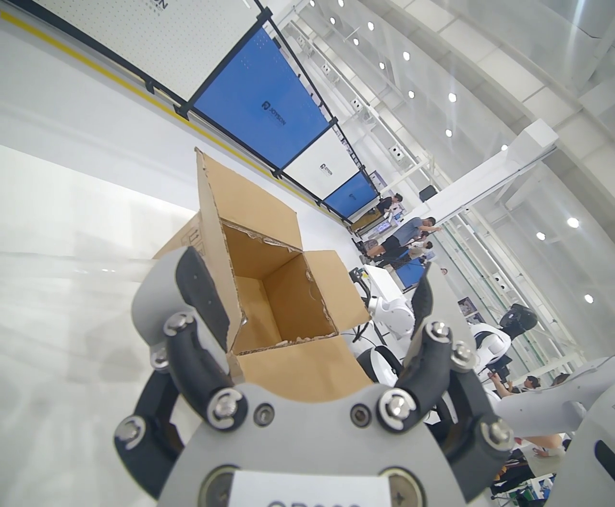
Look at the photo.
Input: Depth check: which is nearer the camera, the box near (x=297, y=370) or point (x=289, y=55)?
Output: The box near (x=297, y=370) is in front.
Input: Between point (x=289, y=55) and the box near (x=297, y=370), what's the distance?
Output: Straight line: 284 centimeters.
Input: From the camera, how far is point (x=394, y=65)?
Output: 583 centimeters.
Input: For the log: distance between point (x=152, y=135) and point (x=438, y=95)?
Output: approx 645 centimeters
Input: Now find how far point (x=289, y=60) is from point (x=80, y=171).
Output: Roughly 225 centimeters.
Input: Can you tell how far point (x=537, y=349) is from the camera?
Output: 568 centimeters.
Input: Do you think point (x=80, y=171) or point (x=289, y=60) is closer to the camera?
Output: It's point (x=80, y=171).
